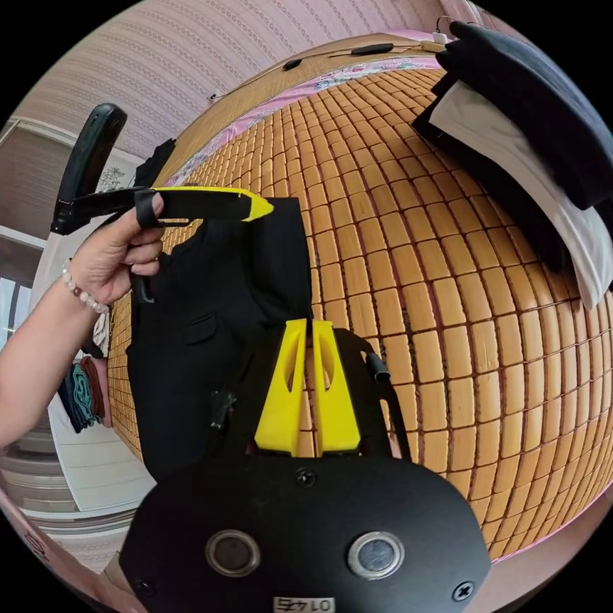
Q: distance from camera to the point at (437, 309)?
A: 0.134 meters
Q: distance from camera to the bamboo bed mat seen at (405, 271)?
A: 0.152 meters
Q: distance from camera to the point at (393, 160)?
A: 0.181 meters
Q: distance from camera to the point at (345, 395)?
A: 0.070 meters
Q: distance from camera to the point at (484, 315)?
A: 0.114 meters
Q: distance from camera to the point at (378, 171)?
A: 0.186 meters
